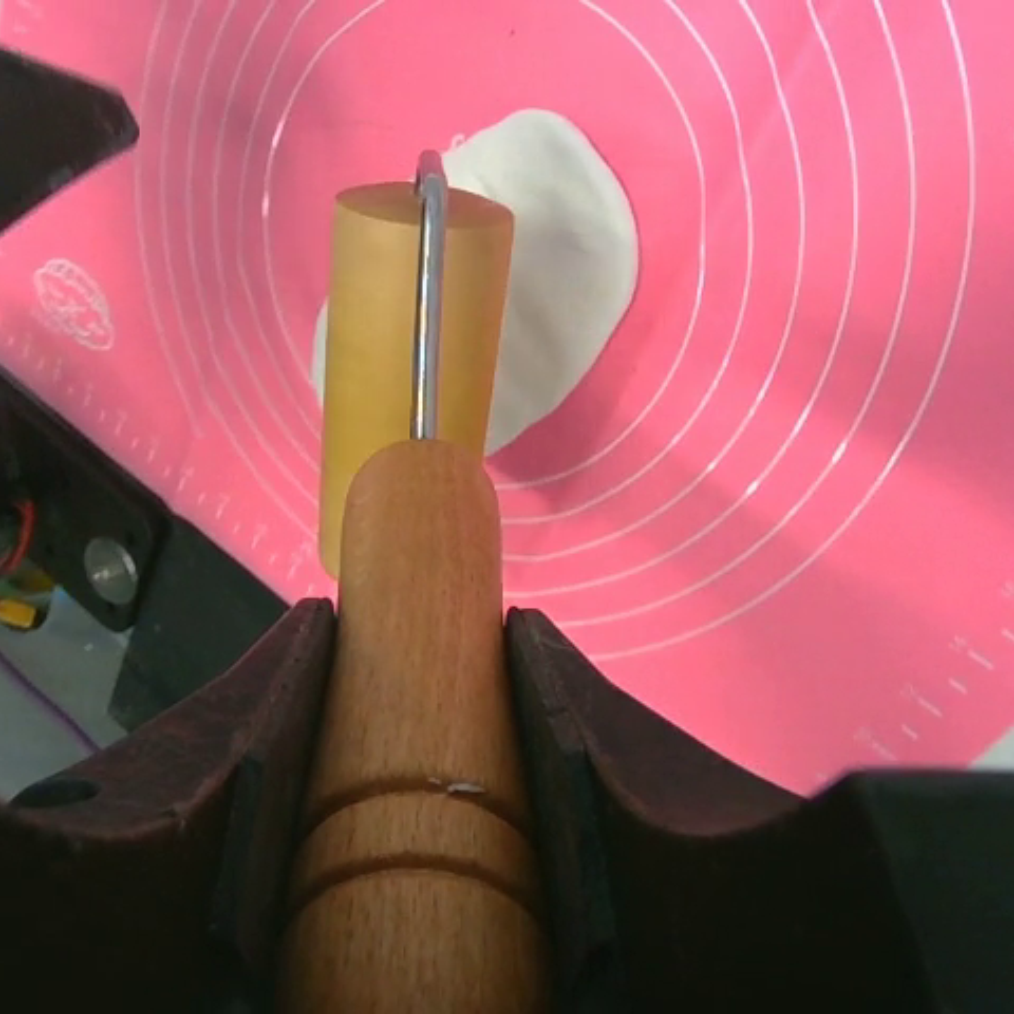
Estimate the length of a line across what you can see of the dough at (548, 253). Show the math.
Physical size ≈ 7.8 cm
Opposite edges: (527, 109), (569, 392)
Size in pixels = √((569 − 527)² + (392 − 109)²) = 286 px
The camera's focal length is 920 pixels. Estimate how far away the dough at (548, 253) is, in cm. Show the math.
Depth = focal length × physical size / size in pixels = 920 × 7.8 / 286 = 25.1 cm
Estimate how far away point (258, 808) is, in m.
0.09
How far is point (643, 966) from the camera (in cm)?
6.2
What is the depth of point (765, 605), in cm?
25.9
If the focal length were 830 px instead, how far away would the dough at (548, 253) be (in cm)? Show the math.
Depth = focal length × physical size / size in pixels = 830 × 7.8 / 286 = 22.6 cm
